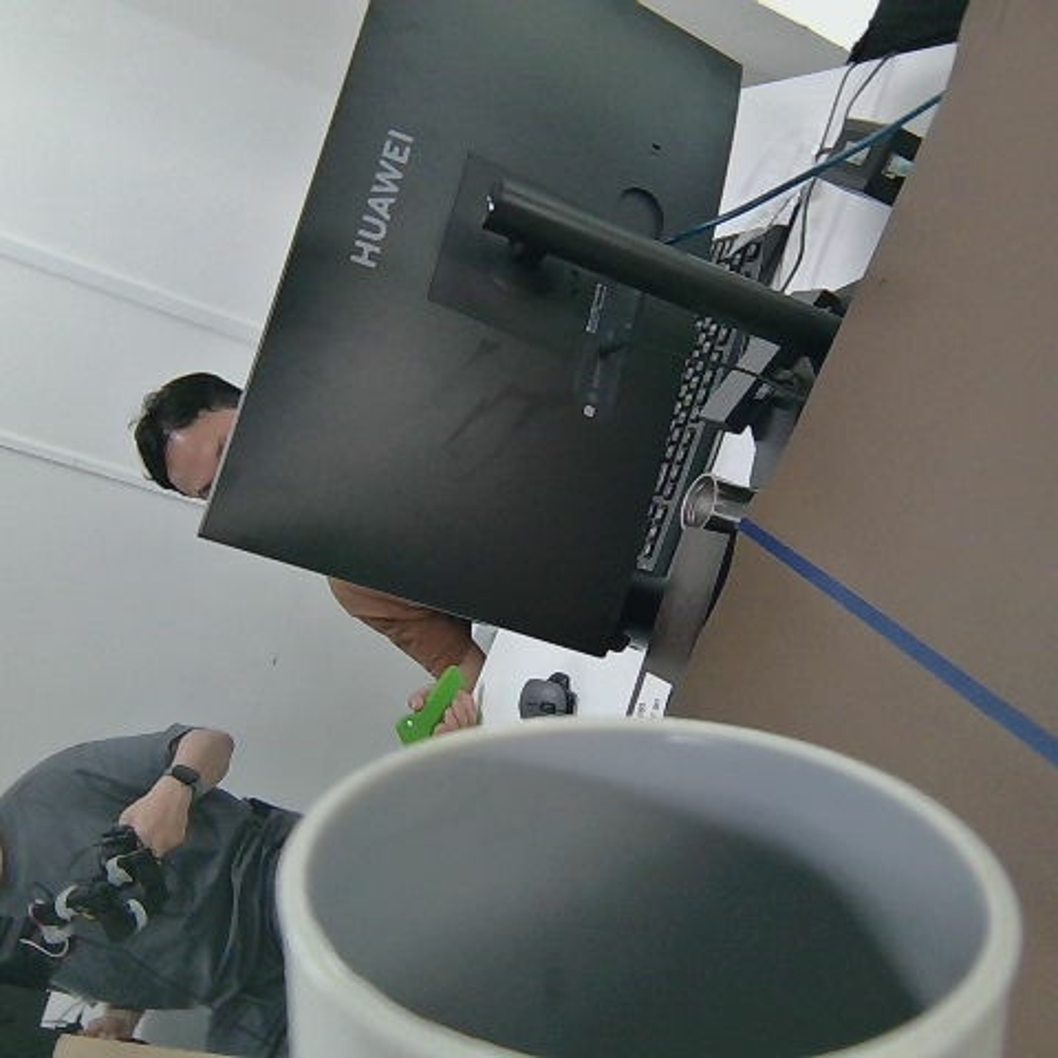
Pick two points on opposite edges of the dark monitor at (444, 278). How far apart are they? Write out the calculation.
True span ≈ 31.7 cm
Opposite edges: (295, 235), (689, 349)
Span in the image = √((689 - 295)² + (349 - 235)²) = 410 px
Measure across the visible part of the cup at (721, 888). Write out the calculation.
True span ≈ 8.5 cm
Opposite edges: (281, 888), (1010, 888)
Span in the image = 1010 - 281 = 729 px
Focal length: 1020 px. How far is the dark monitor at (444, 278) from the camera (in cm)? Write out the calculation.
Depth = focal length × true span / span in the image = 1020 × 31.7 / 410 = 78.9 cm
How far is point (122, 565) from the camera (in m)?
2.527
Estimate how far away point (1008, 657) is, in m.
0.471
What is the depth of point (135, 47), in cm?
222.8
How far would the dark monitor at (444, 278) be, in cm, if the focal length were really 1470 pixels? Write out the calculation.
Depth = focal length × true span / span in the image = 1470 × 31.7 / 410 = 113.7 cm
